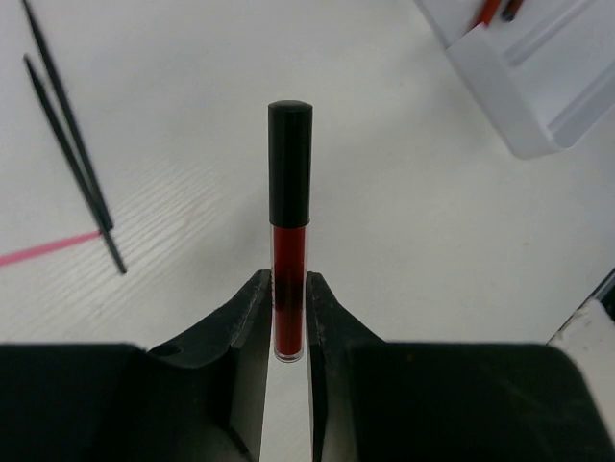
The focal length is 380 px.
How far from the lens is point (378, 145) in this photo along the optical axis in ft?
1.050

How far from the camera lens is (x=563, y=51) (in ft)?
1.208

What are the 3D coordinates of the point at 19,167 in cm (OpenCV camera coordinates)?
(-19.2, -4.7, 25.1)

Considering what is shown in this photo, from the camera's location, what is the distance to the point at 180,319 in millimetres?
278

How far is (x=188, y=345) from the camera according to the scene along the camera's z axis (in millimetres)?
76

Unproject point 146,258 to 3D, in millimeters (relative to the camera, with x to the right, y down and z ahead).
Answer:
(-114, 16, 272)

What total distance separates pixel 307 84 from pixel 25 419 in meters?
0.308

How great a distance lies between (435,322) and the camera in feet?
1.094

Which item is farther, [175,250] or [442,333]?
[442,333]

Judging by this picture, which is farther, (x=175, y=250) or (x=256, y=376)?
(x=175, y=250)

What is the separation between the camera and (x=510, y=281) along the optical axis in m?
0.354

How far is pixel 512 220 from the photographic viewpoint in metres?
0.356

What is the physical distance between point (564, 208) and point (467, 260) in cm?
12.6

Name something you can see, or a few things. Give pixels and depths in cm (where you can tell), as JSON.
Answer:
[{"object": "lip tube", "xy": [288, 207], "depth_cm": 11.9}, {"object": "thin brushes", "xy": [67, 144], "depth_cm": 25.8}, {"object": "pink stick", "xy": [48, 248], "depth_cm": 25.6}, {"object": "white tray", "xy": [524, 91]}]

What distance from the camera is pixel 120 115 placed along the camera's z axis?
10.54 inches

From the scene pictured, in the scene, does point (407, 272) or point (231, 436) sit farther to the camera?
point (407, 272)

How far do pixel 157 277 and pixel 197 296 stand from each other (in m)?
0.032

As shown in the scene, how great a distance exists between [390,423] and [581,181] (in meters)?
0.450
